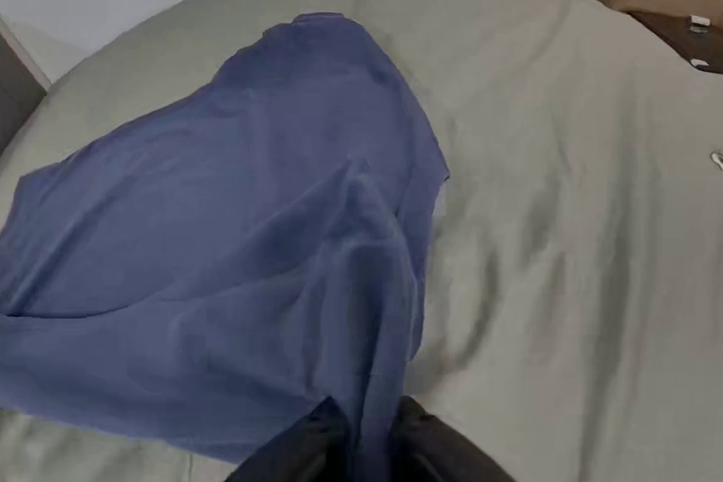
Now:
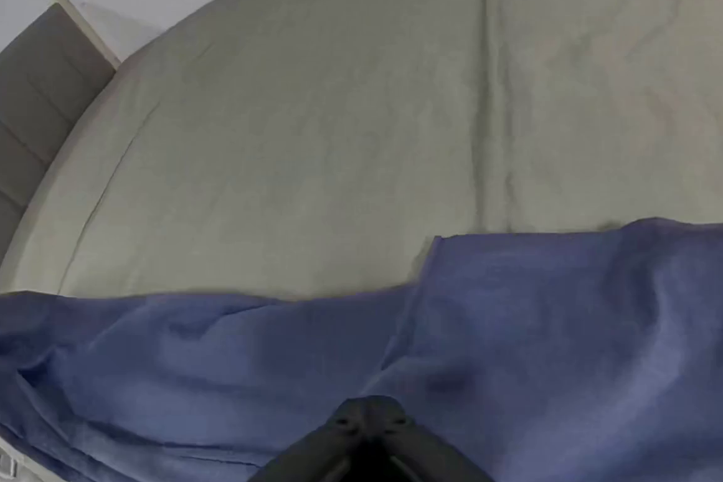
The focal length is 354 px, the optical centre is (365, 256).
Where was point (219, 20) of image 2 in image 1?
[130, 55]
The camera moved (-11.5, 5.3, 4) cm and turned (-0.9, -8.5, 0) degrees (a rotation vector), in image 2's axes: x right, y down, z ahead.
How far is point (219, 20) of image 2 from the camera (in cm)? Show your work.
In image 1: (130, 55)
Lens distortion: too large to triangulate
Depth: about 62.0 cm
